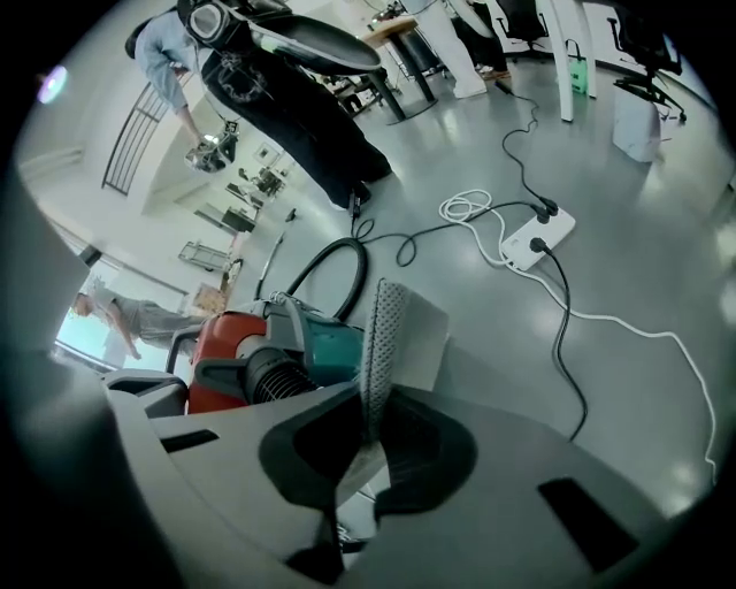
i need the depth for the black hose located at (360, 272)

around 0.63 m

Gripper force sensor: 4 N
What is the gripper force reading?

4 N

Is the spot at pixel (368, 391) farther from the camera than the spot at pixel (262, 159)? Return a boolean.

false

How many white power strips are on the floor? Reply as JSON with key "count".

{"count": 1}

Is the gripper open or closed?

The gripper looks closed, or nearly so.

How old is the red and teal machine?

I can't tell its age from the photo.

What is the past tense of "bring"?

Brought

